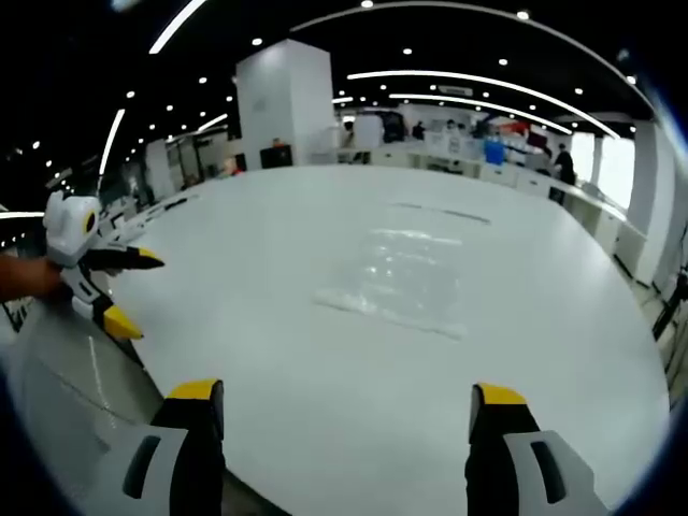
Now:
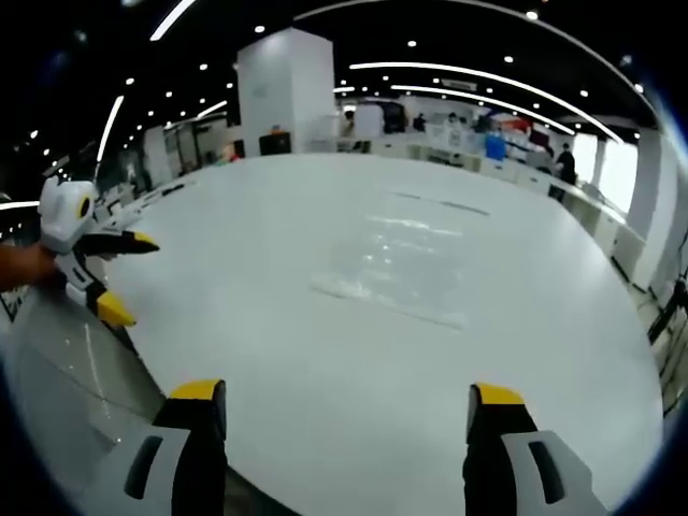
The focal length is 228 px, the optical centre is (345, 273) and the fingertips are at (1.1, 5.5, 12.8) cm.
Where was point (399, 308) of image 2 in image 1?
[401, 320]
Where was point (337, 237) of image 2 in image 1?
[339, 250]
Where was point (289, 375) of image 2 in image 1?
[290, 386]
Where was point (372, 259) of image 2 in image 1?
[375, 272]
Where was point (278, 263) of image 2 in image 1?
[281, 278]
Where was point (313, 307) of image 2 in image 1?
[316, 321]
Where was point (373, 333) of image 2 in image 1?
[376, 346]
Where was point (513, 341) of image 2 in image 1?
[513, 347]
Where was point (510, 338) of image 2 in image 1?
[510, 344]
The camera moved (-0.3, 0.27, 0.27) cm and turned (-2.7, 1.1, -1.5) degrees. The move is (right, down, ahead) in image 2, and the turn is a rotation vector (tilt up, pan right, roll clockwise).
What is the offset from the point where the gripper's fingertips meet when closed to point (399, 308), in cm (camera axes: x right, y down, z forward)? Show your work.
Match in image 1: (401, 320)
Lens distortion: small
Corrected for the turn = (401, 320) rotated by (2.7, -1.1, 1.5) degrees = (395, 310)
Shift in x = 395 - 399 = -4 px, too small to triangulate
Estimated depth ≈ 22.8 cm
Right of the camera ≈ 5.6 cm
Down from the camera ≈ 3.6 cm
From the fingertips = (right, down, depth) - fingertips = (5.6, 3.6, 22.8) - (1.1, 5.5, 12.8) = (4.5, -1.9, 10.0) cm
Between the fingers? no
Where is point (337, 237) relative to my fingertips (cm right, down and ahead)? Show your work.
Match in image 1: (339, 250)
Lens distortion: small
Corrected for the turn = (339, 250) rotated by (2.7, -1.1, 1.5) degrees = (335, 239)
Shift in x = 335 - 337 = -2 px, too small to triangulate
Estimated depth ≈ 34.9 cm
Right of the camera ≈ -1.3 cm
Down from the camera ≈ -5.7 cm
From the fingertips = (right, down, depth) - fingertips = (-1.3, -5.7, 34.9) - (1.1, 5.5, 12.8) = (-2.4, -11.2, 22.1) cm
Between the fingers? no
